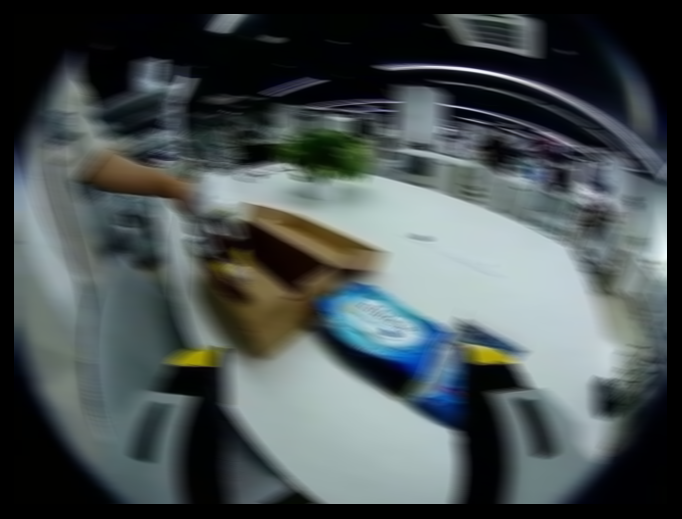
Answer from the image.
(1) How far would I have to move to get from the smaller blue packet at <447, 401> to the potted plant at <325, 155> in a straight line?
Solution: About 30.2 in
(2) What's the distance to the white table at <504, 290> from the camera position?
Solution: About 15.5 in
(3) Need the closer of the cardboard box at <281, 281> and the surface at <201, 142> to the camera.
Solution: The cardboard box at <281, 281>
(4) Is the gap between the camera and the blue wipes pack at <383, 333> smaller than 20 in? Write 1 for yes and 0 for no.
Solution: 1
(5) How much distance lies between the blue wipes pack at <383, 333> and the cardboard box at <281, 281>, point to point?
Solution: About 9.3 in
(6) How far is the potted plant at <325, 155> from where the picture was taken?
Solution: About 28.0 in
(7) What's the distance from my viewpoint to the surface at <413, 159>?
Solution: About 170.7 in
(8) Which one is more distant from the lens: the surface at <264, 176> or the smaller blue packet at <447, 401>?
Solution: The surface at <264, 176>
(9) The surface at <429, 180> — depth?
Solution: About 116.6 in
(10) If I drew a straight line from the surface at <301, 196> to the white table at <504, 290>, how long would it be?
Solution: About 32.2 in
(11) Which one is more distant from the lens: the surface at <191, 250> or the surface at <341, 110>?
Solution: The surface at <341, 110>
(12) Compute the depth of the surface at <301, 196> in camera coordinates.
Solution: About 35.1 in
